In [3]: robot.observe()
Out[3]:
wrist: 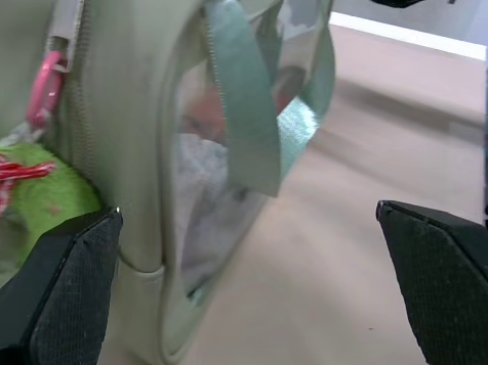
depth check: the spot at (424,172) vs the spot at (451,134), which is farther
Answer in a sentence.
Ranking the spot at (424,172) and the spot at (451,134) by depth, the farther comes out as the spot at (451,134).
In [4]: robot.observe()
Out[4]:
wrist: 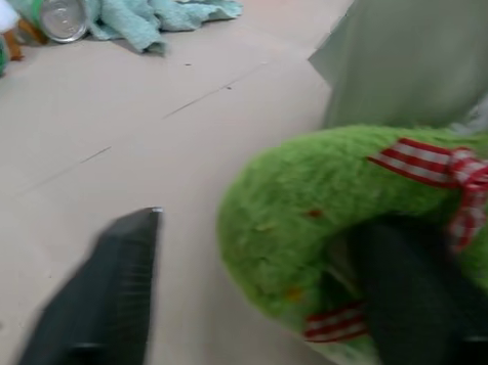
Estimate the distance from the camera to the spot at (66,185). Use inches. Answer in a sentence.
Along the camera's viewing axis, the spot at (66,185) is 9.0 inches out.
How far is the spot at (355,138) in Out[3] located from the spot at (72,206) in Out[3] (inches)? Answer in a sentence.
A string stretched from the spot at (355,138) in Out[3] to the spot at (72,206) in Out[3] would measure 11.5 inches.
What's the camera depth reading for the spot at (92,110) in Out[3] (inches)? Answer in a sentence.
Measured from the camera, the spot at (92,110) in Out[3] is 4.4 inches away.
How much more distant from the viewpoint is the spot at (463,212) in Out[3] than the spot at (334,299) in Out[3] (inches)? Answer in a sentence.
The spot at (463,212) in Out[3] sits deeper in the scene than the spot at (334,299) in Out[3], by 3.3 inches.
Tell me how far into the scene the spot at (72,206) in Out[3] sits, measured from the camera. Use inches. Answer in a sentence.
The distance from the camera to the spot at (72,206) in Out[3] is 4.4 inches.
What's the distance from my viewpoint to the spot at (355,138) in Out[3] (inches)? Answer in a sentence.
The camera depth at the spot at (355,138) in Out[3] is 14.2 inches.
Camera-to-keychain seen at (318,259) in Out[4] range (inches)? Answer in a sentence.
The z-distance from the camera to the keychain seen at (318,259) in Out[4] is 3.6 inches.
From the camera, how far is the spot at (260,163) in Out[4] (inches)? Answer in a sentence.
In camera coordinates, the spot at (260,163) in Out[4] has a depth of 3.6 inches.
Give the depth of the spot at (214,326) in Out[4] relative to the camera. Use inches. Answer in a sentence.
The distance between the lens and the spot at (214,326) in Out[4] is 5.9 inches.
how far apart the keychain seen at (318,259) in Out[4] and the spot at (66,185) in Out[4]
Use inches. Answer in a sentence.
The distance separating the keychain seen at (318,259) in Out[4] and the spot at (66,185) in Out[4] is roughly 7.2 inches.
